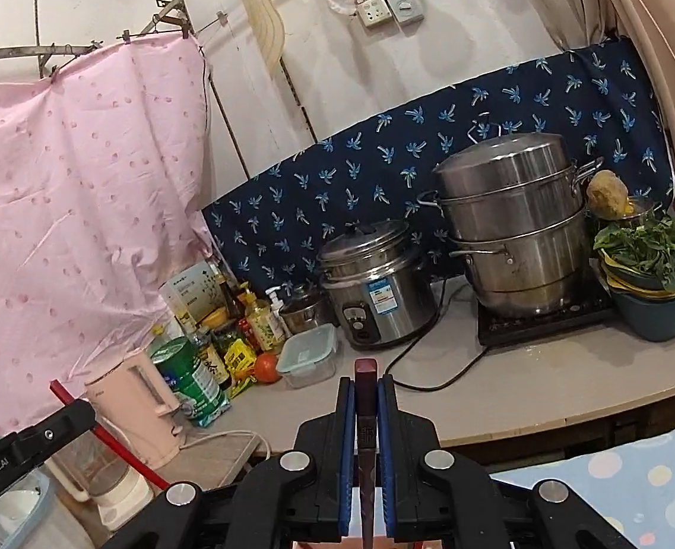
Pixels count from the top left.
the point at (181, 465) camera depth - 25.6in
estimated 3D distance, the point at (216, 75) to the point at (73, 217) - 27.9in
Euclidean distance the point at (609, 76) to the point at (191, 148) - 50.5in
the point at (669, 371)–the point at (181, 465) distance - 36.3in
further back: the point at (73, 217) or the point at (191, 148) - The point at (191, 148)
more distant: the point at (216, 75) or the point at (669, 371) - The point at (216, 75)
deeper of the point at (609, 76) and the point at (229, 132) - The point at (229, 132)
